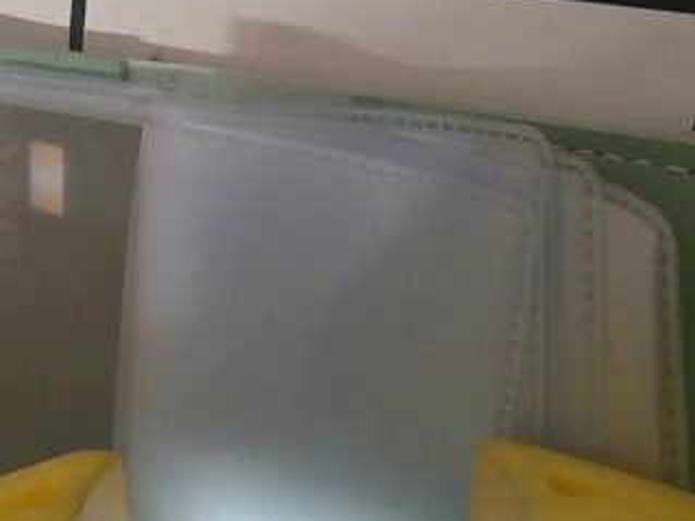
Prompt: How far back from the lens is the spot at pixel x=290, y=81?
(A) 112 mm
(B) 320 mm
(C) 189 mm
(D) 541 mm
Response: (A) 112 mm

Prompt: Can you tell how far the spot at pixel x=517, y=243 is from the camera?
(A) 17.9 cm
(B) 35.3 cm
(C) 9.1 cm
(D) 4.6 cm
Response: (C) 9.1 cm

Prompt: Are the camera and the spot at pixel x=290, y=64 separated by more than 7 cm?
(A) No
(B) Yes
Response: (B) Yes

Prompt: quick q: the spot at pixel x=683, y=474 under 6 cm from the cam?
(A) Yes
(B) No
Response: (B) No

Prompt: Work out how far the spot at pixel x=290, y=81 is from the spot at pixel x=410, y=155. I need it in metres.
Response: 0.024 m

